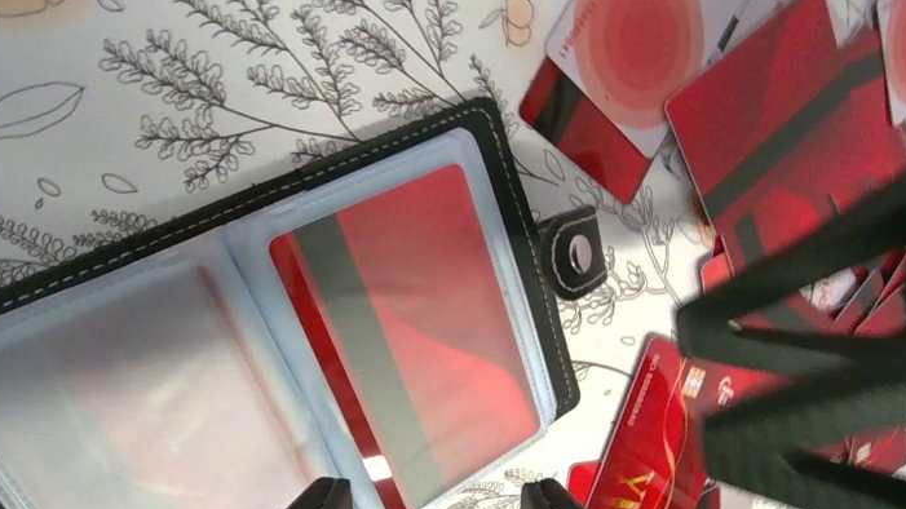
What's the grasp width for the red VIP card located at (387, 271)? 5.4 cm.
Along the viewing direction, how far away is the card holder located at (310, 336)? 13.7 cm.
